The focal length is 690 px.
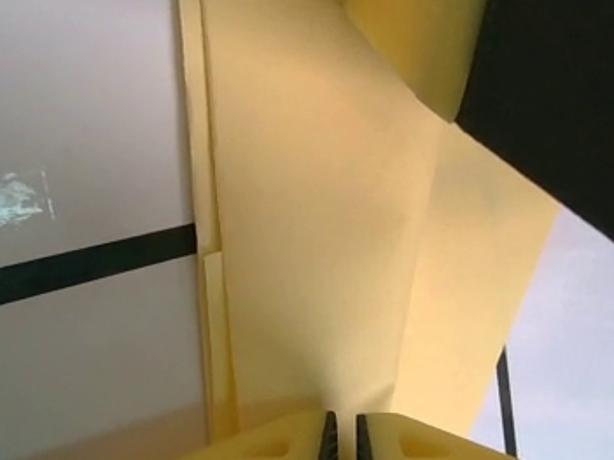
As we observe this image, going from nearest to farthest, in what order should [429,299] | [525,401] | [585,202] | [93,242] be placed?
[585,202] < [93,242] < [429,299] < [525,401]

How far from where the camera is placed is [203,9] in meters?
0.09

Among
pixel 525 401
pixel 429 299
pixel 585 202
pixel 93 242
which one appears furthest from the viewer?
pixel 525 401

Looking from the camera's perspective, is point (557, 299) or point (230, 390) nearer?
point (230, 390)

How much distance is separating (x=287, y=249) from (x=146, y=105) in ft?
0.09

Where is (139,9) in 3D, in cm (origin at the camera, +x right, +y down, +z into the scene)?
(-2.1, -2.7, 8.5)

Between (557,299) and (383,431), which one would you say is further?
(557,299)

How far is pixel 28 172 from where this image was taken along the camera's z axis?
78mm

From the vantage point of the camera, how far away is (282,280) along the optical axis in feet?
0.32

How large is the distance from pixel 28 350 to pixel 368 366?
50mm

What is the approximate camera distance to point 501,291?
0.446 ft

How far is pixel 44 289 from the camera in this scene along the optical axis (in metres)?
0.08

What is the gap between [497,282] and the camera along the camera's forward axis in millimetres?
135

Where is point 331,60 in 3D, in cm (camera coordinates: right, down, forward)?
(0.3, -2.4, 9.6)

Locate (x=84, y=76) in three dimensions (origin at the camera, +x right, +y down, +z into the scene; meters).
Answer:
(-0.026, -0.018, 0.081)

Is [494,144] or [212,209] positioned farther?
[212,209]

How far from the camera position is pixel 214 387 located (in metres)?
0.09

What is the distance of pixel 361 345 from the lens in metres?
0.11

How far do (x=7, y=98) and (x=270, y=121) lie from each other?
0.108 feet

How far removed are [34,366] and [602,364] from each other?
137 millimetres

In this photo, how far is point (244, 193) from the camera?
0.09 metres

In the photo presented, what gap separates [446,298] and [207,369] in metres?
0.05
